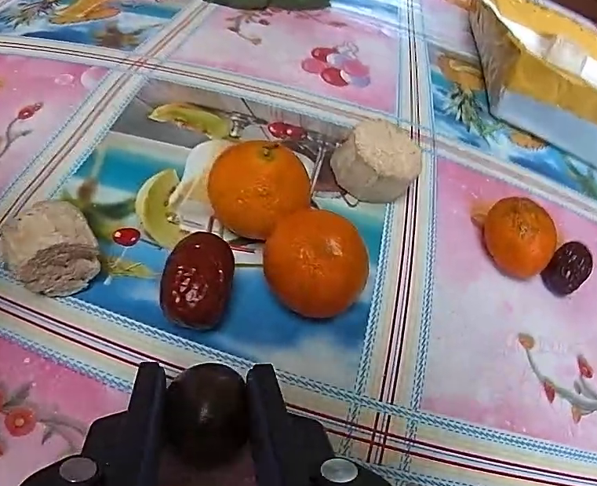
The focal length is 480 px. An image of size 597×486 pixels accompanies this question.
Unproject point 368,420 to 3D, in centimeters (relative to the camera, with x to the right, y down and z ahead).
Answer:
(2.2, 5.2, 13.7)

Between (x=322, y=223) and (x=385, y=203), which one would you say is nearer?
(x=322, y=223)

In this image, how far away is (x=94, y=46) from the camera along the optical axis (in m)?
0.240

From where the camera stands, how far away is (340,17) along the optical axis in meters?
0.321

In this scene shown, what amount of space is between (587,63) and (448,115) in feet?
0.750

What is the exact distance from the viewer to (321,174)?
0.201 metres

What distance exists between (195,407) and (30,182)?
0.396 ft

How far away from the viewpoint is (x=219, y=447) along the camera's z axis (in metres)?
0.108

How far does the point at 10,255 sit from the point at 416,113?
20.9 centimetres

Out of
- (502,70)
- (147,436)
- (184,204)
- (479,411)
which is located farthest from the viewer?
(502,70)

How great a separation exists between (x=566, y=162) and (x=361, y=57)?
14.3 cm

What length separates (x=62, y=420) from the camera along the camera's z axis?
11.5 centimetres

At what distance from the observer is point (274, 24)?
292 millimetres

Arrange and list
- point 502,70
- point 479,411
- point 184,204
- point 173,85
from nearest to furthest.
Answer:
point 479,411 < point 184,204 < point 173,85 < point 502,70

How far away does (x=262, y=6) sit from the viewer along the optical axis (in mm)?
307

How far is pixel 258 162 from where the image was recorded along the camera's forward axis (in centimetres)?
15.6

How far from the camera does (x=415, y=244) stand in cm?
18.7

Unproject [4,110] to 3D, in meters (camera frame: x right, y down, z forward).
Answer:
(-0.138, -0.066, 0.194)

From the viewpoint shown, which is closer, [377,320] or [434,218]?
[377,320]

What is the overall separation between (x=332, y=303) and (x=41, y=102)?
16.8 cm

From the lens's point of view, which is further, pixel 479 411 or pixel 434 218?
pixel 434 218

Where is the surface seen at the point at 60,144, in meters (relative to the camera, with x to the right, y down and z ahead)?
(-0.101, -0.043, 0.185)

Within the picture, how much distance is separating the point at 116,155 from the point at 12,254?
7.6 centimetres
